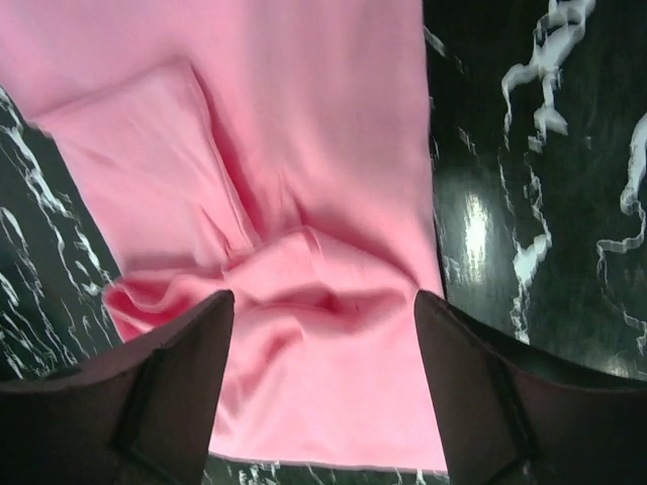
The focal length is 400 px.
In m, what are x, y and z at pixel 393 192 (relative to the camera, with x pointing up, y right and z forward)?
(0.027, 0.032, 0.194)

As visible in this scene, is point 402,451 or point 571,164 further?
point 402,451

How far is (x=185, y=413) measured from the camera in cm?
9.9

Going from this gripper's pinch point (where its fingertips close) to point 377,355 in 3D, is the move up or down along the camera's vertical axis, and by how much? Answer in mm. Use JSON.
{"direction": "down", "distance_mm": 48}

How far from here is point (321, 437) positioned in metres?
0.29

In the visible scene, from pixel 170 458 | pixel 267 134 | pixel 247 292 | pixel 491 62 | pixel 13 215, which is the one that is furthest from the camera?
pixel 13 215

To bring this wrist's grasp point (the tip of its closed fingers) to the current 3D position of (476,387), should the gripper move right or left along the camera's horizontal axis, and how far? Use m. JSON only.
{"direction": "right", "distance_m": 0.036}

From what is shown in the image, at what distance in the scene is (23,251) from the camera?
325mm

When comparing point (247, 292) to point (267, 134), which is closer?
point (267, 134)

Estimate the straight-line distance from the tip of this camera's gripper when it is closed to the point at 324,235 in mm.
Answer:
57

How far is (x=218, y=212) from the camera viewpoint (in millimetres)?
229

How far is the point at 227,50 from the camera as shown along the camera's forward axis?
18.2cm

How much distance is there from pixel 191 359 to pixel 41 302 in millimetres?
337

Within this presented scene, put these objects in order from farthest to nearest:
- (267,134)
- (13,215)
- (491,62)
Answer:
(13,215) > (267,134) > (491,62)

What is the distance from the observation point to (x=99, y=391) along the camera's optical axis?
0.207 ft

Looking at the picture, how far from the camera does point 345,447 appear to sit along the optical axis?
288 millimetres

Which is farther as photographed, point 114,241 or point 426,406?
point 114,241

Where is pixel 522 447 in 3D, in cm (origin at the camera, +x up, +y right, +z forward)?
(-3.5, 3.4, 6.9)

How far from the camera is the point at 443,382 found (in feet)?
0.38

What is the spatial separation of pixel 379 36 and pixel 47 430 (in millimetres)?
174

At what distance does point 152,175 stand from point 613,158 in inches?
9.26

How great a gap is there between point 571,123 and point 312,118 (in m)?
0.11

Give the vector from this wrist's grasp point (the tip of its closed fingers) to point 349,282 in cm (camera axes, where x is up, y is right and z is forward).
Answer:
(0.0, 1.3, 6.3)

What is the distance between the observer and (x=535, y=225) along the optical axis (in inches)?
7.47

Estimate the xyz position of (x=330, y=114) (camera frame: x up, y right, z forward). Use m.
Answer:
(0.061, 0.001, 0.183)

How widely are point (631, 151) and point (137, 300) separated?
290mm

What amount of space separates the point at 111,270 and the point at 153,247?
0.211ft
